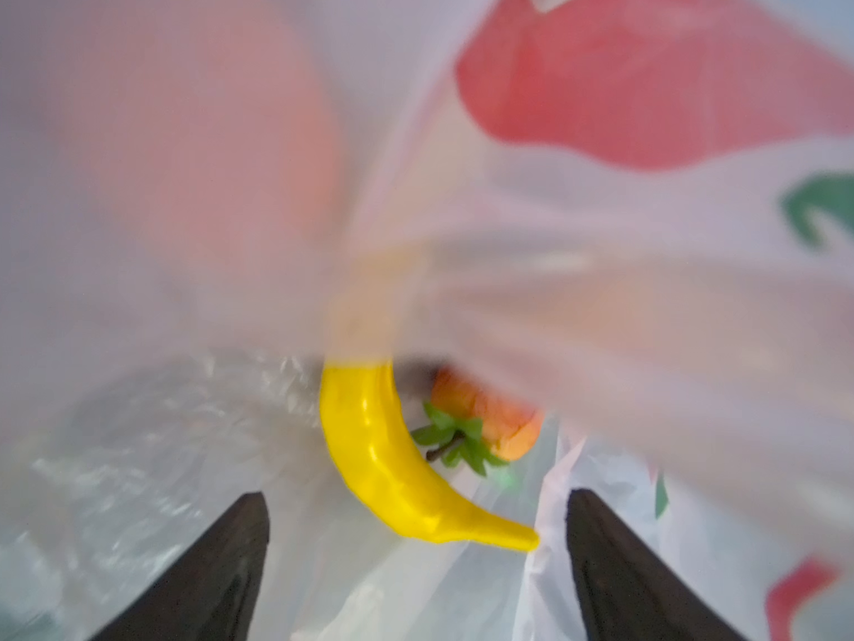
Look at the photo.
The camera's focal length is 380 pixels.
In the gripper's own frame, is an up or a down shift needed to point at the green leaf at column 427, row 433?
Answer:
down
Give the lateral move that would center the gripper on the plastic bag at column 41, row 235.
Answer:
8.9 centimetres left
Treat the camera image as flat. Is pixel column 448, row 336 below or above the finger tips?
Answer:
above
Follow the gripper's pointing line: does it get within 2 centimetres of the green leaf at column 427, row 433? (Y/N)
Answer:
N
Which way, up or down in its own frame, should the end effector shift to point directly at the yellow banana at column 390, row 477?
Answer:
down
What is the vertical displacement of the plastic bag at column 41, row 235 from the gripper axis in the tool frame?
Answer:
6.0 centimetres up
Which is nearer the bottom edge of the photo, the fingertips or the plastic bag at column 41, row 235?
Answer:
the fingertips
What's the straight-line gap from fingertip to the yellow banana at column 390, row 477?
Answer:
4.6 centimetres
